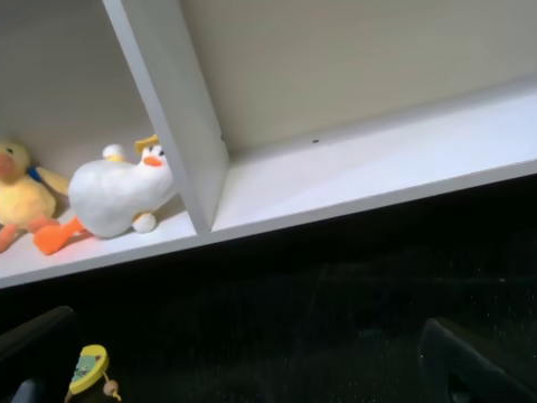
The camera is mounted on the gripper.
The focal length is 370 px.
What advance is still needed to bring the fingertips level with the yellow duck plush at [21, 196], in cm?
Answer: 30.2 cm
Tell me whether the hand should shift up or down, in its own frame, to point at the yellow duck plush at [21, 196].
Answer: Down
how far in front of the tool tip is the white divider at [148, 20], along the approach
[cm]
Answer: 24.3 cm
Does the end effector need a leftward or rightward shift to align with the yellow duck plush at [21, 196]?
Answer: Left
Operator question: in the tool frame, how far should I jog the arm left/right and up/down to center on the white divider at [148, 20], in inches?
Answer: Left by 3.4 in, up by 2.6 in
